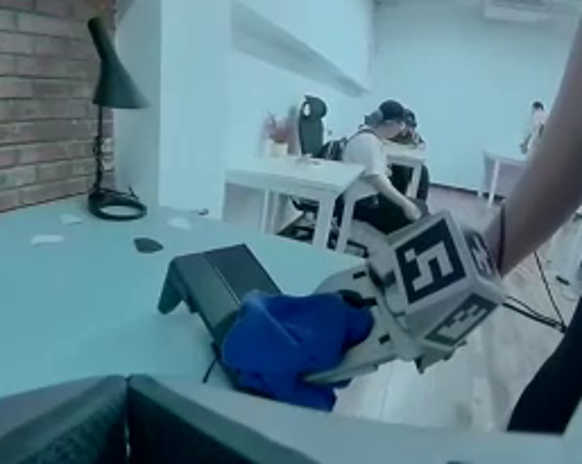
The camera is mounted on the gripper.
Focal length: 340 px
Question: Of the surface at (146, 186) and the surface at (322, 372), which is a longer way from the camera?
Answer: Out of the surface at (146, 186) and the surface at (322, 372), the one further from the camera is the surface at (146, 186).

Question: Which sits further from the lens, the surface at (311, 177) or the surface at (87, 202)?
Answer: Of the two, the surface at (87, 202) and the surface at (311, 177), the farther is the surface at (311, 177).

Question: How far does the camera sit from the surface at (309, 304) in centimetres?
Answer: The surface at (309, 304) lies at roughly 33.8 centimetres from the camera.

Question: closer one? the surface at (107, 16) / the surface at (397, 250)
Answer: In the comparison between the surface at (107, 16) and the surface at (397, 250), the closer to the camera is the surface at (397, 250).

Question: Can you estimate how far the surface at (107, 16) is from the surface at (322, 372) in centimetres?
Answer: A string stretched from the surface at (322, 372) to the surface at (107, 16) would measure 106.9 centimetres.

